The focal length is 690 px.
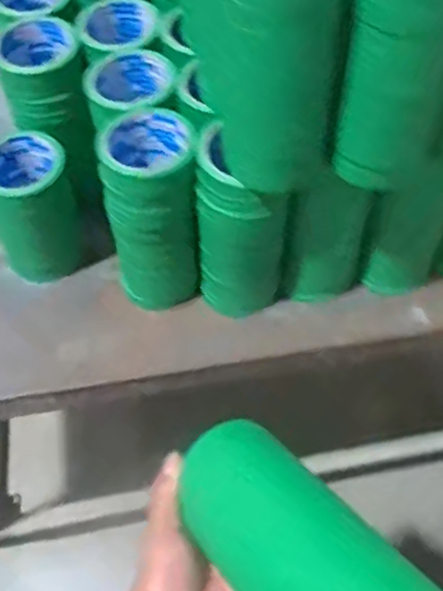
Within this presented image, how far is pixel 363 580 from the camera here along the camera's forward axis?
0.45 meters

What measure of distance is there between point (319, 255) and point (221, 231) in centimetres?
12.9

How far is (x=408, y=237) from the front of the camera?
0.76 meters

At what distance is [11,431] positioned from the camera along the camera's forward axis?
54.92 inches

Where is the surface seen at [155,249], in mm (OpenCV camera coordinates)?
(-71, -51, 748)

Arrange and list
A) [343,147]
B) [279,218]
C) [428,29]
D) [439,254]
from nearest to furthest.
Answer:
[428,29]
[343,147]
[279,218]
[439,254]

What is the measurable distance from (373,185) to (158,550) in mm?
364

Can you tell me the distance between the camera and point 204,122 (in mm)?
662

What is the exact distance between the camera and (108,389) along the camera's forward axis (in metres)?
0.81

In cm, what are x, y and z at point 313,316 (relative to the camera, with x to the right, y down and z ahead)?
(11.0, 2.4, 83.1)

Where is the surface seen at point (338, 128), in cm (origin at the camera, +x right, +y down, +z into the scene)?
(10.0, -14.3, 57.2)

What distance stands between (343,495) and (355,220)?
3.002 feet

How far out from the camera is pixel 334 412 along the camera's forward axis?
1.45 metres

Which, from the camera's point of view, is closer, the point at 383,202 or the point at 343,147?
the point at 343,147

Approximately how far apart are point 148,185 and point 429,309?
1.232ft

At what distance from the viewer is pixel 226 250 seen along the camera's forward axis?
73.9cm

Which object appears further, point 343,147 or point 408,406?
point 408,406

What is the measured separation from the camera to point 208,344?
0.83 metres

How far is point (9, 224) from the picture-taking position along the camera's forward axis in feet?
2.61

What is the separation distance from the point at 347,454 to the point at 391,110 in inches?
35.79

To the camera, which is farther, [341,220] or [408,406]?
[408,406]

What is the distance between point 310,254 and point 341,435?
2.592 feet

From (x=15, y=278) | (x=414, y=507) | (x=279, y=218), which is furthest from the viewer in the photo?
(x=414, y=507)
